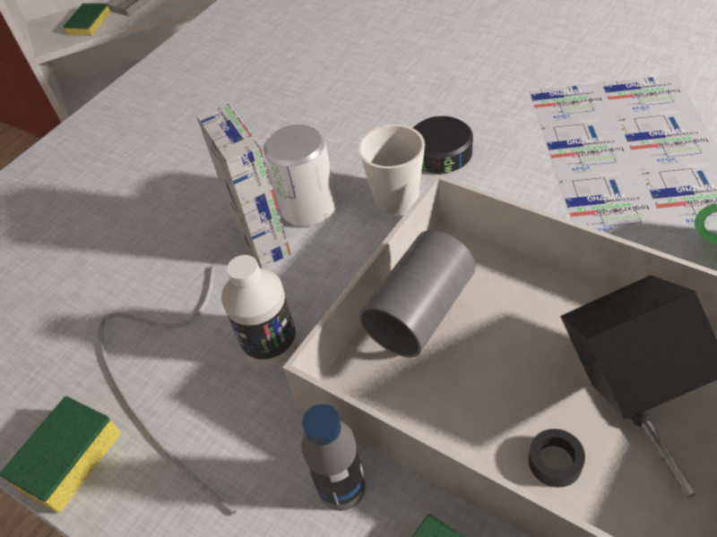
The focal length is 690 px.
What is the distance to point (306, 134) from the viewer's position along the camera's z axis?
81.9 cm

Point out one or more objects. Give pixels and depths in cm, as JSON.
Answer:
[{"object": "can", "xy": [300, 174], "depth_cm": 80.4}, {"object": "bottle", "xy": [259, 312], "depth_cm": 67.6}]

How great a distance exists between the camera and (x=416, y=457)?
62.5 centimetres

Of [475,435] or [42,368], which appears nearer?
[475,435]

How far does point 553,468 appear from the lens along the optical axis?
637 mm

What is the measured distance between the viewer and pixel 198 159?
0.984m

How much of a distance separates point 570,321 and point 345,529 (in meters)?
0.281

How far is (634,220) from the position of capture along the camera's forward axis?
2.699 feet

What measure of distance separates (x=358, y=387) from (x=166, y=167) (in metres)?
0.466

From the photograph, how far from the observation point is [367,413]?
0.614 m

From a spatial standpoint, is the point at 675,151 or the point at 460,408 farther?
the point at 675,151

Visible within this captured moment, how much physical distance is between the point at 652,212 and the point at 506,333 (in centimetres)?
25.4

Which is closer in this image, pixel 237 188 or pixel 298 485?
pixel 298 485

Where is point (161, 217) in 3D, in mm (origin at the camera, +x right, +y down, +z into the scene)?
(-261, -67, 915)

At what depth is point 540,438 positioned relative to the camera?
2.090 ft

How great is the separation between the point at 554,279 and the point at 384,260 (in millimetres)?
196

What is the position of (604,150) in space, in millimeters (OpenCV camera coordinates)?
(323, -155, 905)

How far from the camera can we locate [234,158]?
2.328 feet
